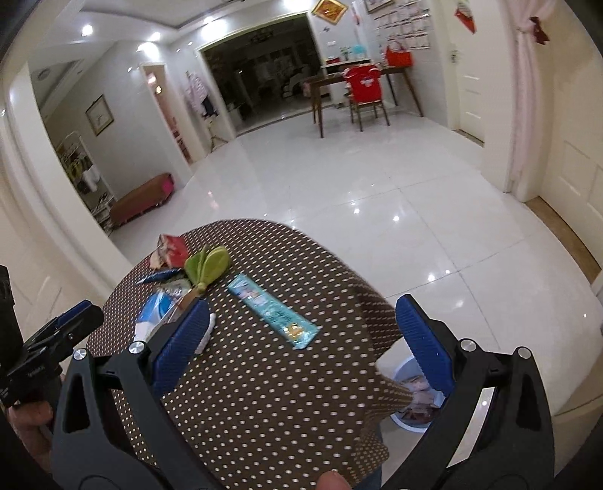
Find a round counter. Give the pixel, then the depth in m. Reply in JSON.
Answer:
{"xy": [264, 396], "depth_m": 0.182}

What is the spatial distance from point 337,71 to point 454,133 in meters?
2.613

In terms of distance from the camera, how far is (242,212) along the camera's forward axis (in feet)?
6.315

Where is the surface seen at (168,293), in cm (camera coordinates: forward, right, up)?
(30.0, -20.0, -8.7)

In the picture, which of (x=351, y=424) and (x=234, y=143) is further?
(x=234, y=143)

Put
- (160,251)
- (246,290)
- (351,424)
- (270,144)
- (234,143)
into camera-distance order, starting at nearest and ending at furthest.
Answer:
(351,424), (246,290), (160,251), (270,144), (234,143)

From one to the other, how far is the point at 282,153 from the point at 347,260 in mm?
1954

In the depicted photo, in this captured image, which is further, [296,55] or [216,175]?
[296,55]

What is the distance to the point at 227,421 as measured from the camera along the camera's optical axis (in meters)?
0.163

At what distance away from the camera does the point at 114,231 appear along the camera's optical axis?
9.737 feet

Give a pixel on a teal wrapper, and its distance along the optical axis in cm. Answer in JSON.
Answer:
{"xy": [273, 311], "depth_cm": 25.2}

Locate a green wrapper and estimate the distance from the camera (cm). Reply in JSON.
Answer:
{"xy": [207, 266], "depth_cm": 31.3}

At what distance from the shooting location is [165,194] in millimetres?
2813

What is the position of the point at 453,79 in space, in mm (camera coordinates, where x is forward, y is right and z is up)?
(1678, 1611, 1657)

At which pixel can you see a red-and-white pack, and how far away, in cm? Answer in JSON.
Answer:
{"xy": [170, 251], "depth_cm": 37.1}

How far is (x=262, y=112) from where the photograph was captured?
484.3 centimetres

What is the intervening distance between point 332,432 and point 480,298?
1008 mm

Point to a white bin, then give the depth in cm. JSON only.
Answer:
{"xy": [422, 414], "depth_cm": 51.1}

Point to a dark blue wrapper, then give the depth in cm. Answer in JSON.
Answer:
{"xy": [160, 277], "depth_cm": 33.9}

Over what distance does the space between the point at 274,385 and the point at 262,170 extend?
8.132ft

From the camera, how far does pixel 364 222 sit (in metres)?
1.386

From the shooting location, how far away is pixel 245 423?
16.0 cm

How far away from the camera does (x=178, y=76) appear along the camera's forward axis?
323.8 centimetres
